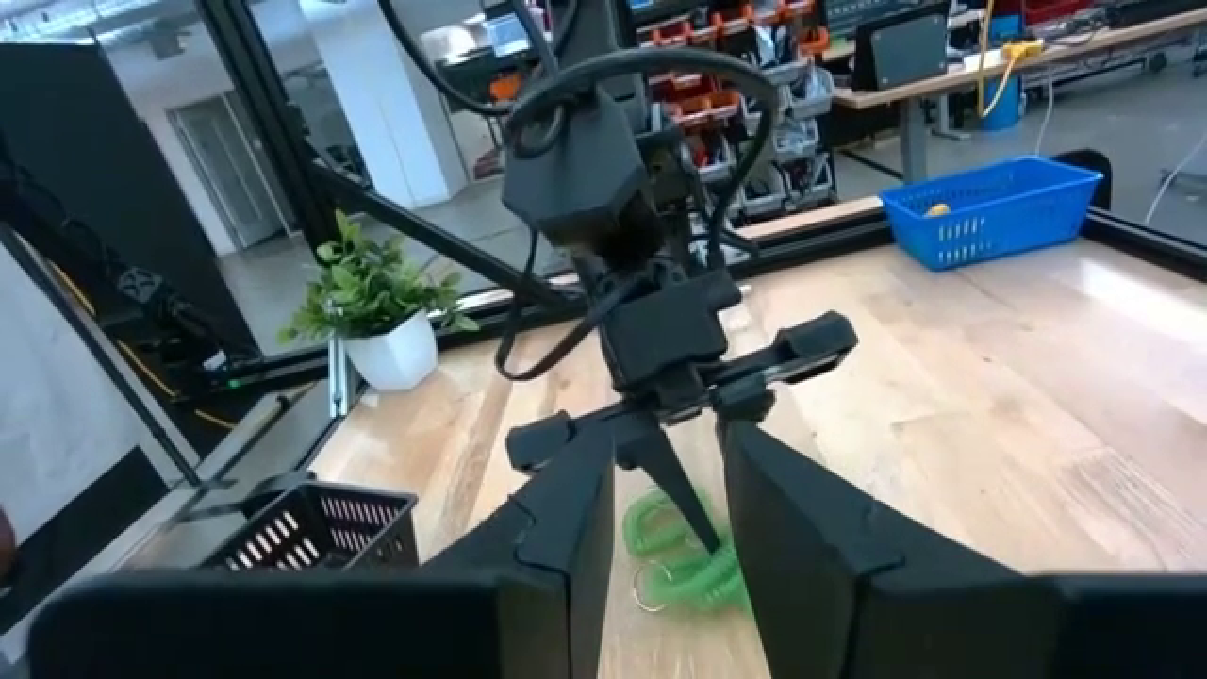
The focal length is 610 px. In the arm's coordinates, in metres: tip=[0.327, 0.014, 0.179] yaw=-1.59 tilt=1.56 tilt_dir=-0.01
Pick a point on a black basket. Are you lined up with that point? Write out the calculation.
Black basket: pixel (329, 527)
Where the gripper would land, going straight down: below the image
Offset right in the image ~ -0.245 m
Offset up in the image ~ 0.235 m
Image right, in the arm's axes = (cos(yaw), sin(yaw)) = (cos(-1.59), sin(-1.59)) = (-0.019, -1.000)
Image up, in the arm's axes = (-sin(yaw), cos(yaw)) = (1.000, -0.019)
Move = offset right * image right + offset up * image up = -0.245 * (-0.019, -1.000) + 0.235 * (1.000, -0.019) = (0.240, 0.241) m
New position = tip + move = (0.327, 0.014) + (0.240, 0.241) = (0.567, 0.255) m
Length of the move = sqrt(0.240**2 + 0.241**2) = 0.340 m
Lined up (within 0.02 m)? 0.340 >= 0.02, so no
